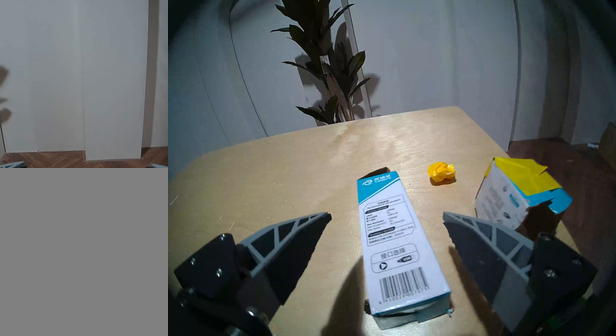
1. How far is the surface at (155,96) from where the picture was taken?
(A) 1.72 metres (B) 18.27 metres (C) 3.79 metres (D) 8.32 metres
A
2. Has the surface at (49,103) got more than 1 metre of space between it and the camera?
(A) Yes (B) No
A
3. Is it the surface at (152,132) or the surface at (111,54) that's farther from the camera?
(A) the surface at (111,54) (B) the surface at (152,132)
B
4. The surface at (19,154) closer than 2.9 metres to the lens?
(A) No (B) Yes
B
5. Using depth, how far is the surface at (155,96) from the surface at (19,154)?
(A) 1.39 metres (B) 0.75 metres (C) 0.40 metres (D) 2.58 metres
A
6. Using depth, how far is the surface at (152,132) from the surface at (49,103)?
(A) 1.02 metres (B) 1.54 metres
A
